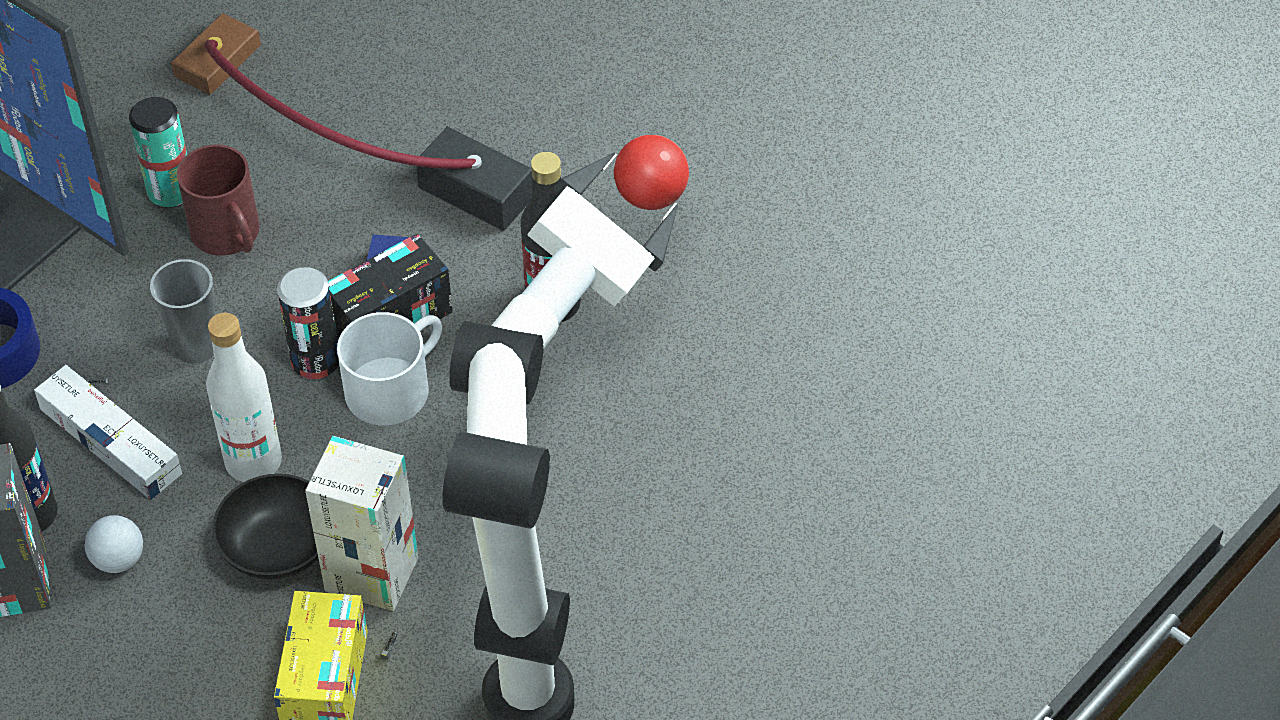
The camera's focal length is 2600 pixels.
Let me know whether the ball seen at column 113, row 544 is farther from the camera than 5.6 m. Reply YES or NO.
Answer: NO
what depth is the box seen at column 321, row 657 at
Answer: Looks like 2.50 m.
How far is the mug seen at column 218, row 200 from me, looking through this camera?
Answer: Maybe 2.81 m.
Find the depth of the cup seen at column 186, row 307.
Answer: Estimated at 2.70 m.
Let me know the depth of the spot at pixel column 448, row 518.
Answer: 2.68 m or so.
Between the ball seen at column 113, row 544 and the box seen at column 321, row 657, what's the distance?
Answer: It comes to 0.26 m.
